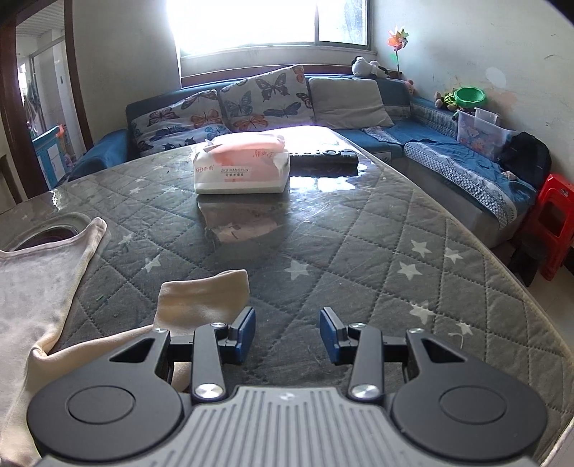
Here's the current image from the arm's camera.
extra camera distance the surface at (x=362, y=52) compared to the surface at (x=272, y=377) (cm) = 212.2
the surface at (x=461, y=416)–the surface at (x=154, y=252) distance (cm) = 28.7
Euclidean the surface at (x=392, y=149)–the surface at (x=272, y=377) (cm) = 161.6
